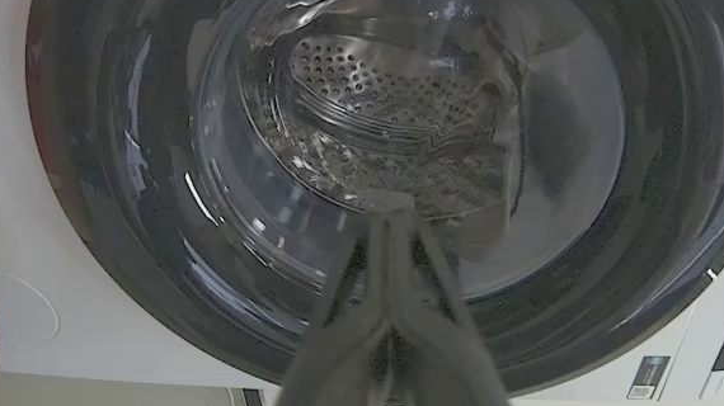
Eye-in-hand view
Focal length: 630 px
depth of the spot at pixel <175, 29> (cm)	36.6
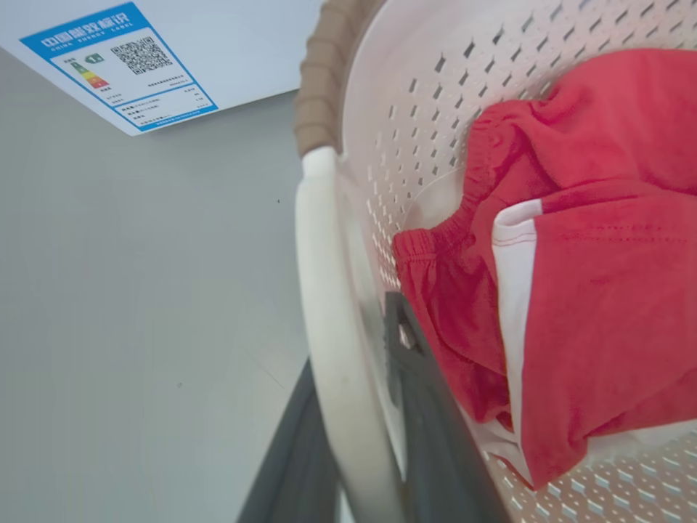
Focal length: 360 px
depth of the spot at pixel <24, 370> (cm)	21.7
